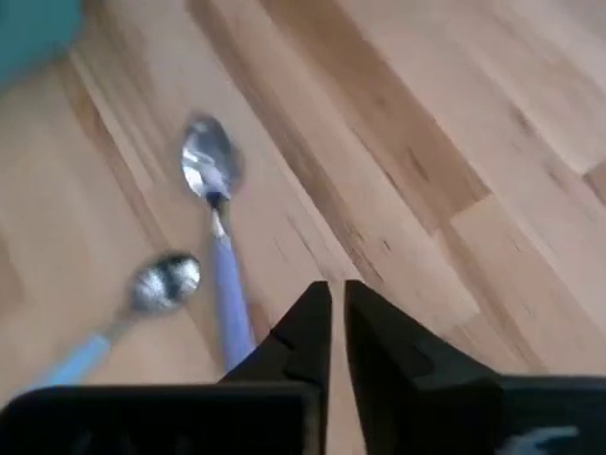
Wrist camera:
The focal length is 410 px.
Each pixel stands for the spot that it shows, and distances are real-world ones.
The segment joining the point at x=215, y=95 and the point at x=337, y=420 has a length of 8 inches.
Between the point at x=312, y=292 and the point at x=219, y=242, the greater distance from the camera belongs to the point at x=219, y=242.
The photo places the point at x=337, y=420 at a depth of 9 inches.
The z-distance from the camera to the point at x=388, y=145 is 10 inches.
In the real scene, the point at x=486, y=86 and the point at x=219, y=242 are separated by 7 inches, point to point.
